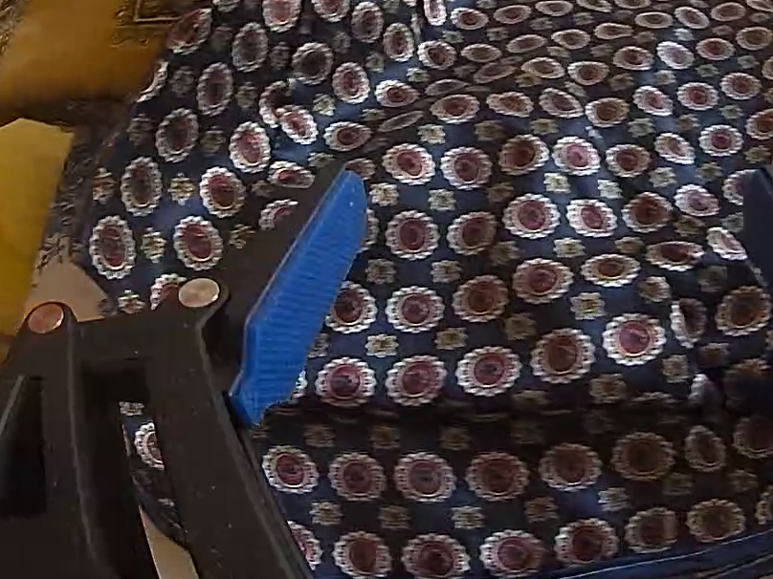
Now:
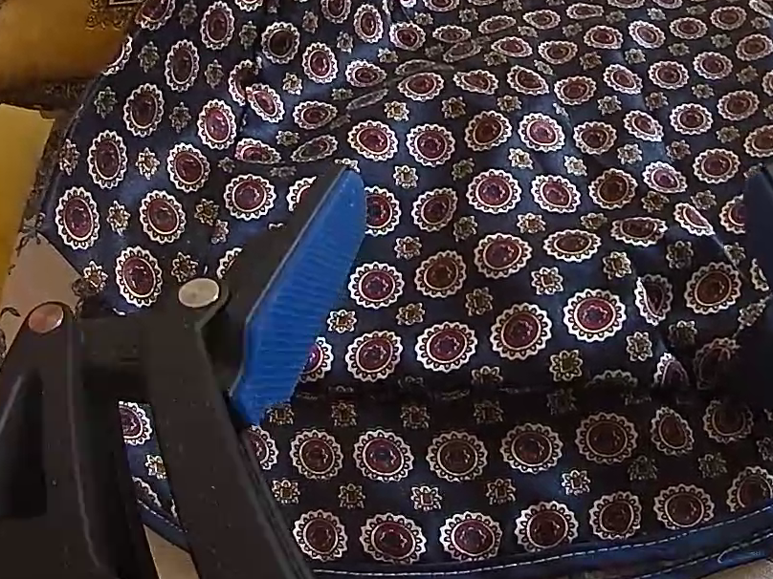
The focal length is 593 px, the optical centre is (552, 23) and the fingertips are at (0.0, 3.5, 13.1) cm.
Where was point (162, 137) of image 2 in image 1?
[195, 161]
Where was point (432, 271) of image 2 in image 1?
[472, 296]
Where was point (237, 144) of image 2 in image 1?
[271, 167]
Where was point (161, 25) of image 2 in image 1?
[194, 49]
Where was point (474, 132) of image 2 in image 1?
[509, 155]
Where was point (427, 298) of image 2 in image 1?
[467, 322]
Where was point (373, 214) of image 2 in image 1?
[409, 238]
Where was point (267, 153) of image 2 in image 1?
[301, 176]
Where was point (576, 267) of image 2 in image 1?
[615, 291]
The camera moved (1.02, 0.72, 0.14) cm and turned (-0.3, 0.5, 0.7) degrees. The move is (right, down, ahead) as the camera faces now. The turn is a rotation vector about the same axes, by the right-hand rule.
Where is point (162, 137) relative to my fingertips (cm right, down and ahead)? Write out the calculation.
In image 1: (195, 161)
Lens distortion: too large to triangulate
Estimated depth ≈ 14.7 cm
Right of the camera ≈ -11.7 cm
Down from the camera ≈ 3.4 cm
Offset = (right, down, depth) - fingertips = (-11.7, 3.4, 14.7) - (0.0, 3.5, 13.1) = (-11.7, -0.1, 1.6) cm
Between the fingers? no
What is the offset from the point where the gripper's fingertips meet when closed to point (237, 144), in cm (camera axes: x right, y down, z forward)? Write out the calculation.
In image 1: (271, 167)
Lens distortion: too large to triangulate
Estimated depth ≈ 16.9 cm
Right of the camera ≈ -10.2 cm
Down from the camera ≈ 3.9 cm
Offset = (right, down, depth) - fingertips = (-10.2, 3.9, 16.9) - (0.0, 3.5, 13.1) = (-10.2, 0.4, 3.8) cm
Between the fingers? no
